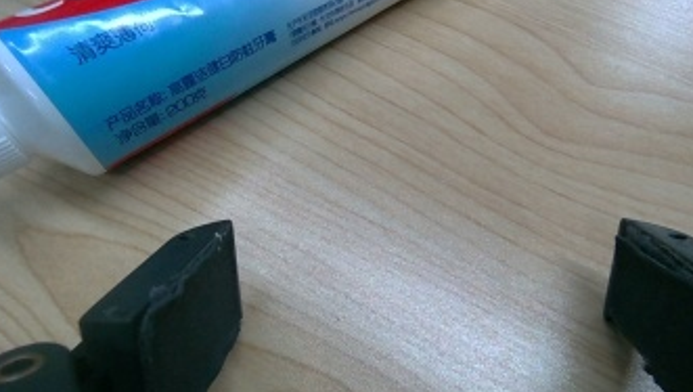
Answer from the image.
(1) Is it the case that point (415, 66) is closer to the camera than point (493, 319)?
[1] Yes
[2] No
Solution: [2] No
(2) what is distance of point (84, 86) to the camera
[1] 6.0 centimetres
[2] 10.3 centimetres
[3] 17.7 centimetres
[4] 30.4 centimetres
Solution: [2] 10.3 centimetres
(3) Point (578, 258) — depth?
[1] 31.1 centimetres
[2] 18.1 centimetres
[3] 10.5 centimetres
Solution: [3] 10.5 centimetres
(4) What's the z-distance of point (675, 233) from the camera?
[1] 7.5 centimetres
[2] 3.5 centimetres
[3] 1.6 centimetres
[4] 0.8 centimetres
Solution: [1] 7.5 centimetres
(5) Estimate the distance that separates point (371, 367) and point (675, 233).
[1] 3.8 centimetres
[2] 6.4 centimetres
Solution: [2] 6.4 centimetres
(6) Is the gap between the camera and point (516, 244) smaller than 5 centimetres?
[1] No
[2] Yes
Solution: [1] No
